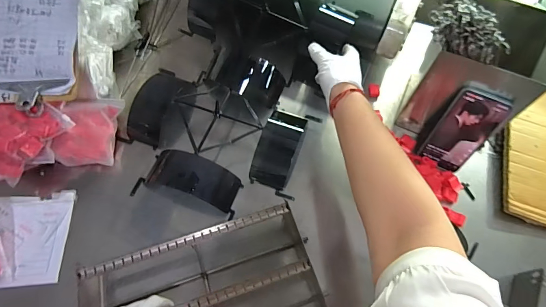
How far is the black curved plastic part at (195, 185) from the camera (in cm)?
56.2
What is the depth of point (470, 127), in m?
0.526
